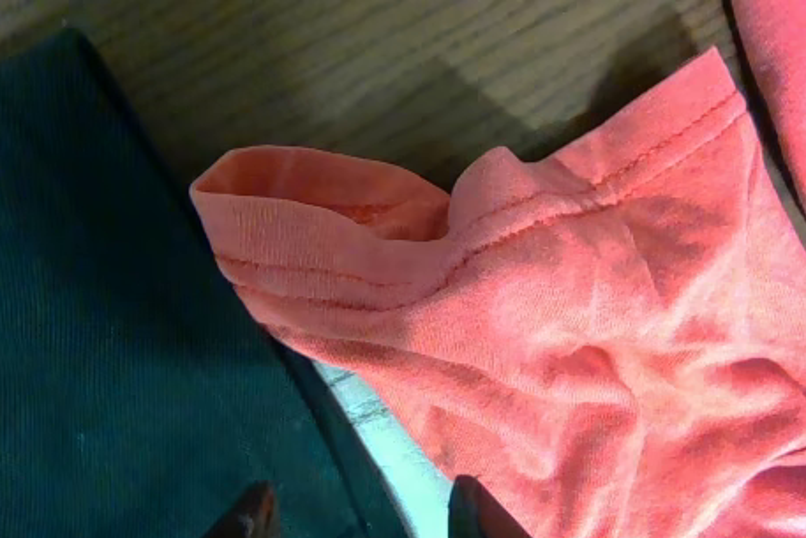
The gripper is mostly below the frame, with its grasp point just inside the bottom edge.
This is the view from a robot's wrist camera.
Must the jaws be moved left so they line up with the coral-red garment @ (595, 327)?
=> No
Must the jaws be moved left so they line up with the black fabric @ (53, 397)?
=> Yes
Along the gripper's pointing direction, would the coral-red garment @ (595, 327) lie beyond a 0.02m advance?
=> Yes
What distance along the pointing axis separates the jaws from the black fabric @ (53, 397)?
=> 41mm
